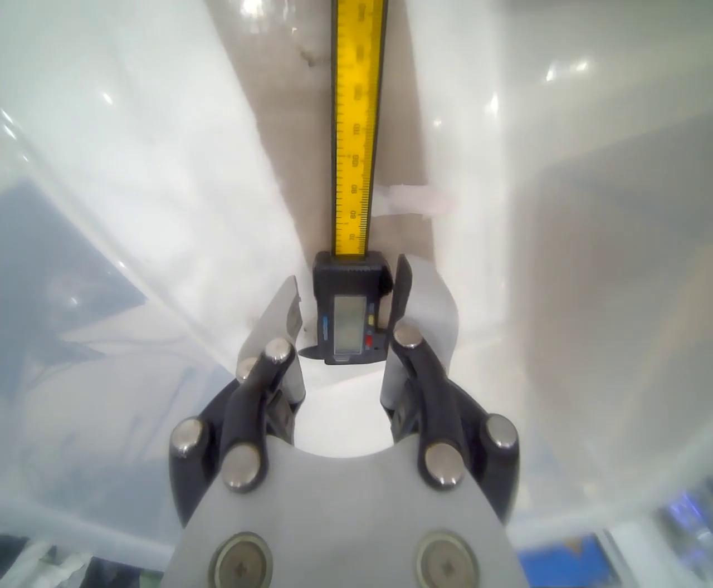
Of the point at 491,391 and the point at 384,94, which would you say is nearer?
the point at 384,94

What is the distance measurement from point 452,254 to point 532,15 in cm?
9.0

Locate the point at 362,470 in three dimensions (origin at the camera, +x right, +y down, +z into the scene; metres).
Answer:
(0.003, 0.041, 0.058)

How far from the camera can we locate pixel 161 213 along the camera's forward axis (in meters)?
0.111

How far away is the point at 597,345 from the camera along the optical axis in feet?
0.537

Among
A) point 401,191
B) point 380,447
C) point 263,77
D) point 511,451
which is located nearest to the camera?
point 511,451

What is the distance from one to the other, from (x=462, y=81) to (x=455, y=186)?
37mm

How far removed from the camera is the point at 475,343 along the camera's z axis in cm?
17.3

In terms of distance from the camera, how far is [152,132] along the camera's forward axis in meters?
0.093

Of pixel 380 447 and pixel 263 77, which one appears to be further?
pixel 380 447

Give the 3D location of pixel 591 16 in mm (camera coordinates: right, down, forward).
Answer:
(81, -89, 77)

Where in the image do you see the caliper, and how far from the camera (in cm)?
(352, 167), 9.4 cm

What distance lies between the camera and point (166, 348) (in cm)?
15.6

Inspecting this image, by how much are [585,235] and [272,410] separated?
6.32 inches

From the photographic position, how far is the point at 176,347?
0.515 feet

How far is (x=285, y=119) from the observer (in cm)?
9.3

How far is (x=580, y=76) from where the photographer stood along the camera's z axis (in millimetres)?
88

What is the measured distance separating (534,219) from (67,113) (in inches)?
7.60
